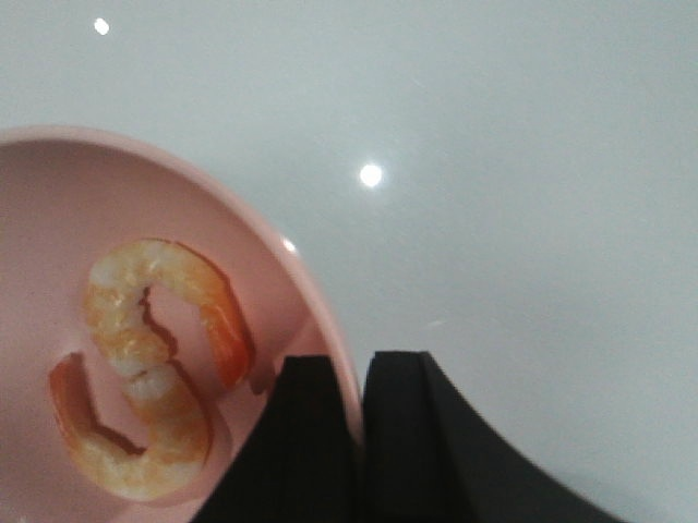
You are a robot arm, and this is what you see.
the camera and pixel (119, 432) less than 10 cm apart? Format: JSON
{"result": false}

Which one is less deep in the scene, pixel (569, 25) or pixel (70, 272)? Format: JSON
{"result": "pixel (70, 272)"}

Depth estimate for pixel (510, 387), please. [cm] Format: JSON
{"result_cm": 25.5}

